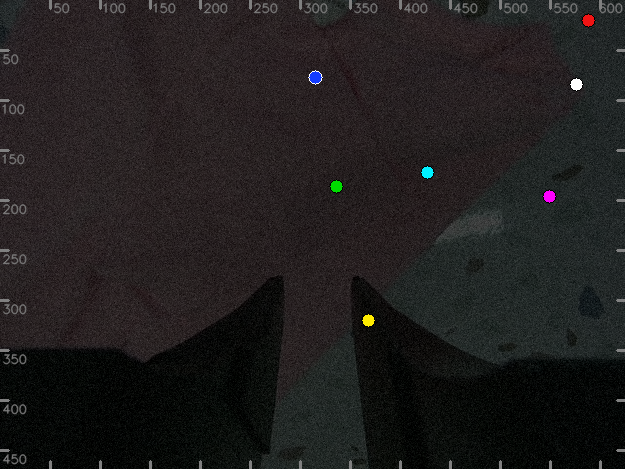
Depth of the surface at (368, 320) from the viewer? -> 9.8 cm from the camera.
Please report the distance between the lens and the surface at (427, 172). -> It's about 19.6 cm away.
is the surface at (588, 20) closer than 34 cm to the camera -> yes
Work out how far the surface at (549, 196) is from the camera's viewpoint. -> 19.5 cm.
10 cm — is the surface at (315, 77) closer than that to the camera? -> no
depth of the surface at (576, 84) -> It's 17.7 cm away.
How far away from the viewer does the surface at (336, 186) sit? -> Approximately 20.2 cm.
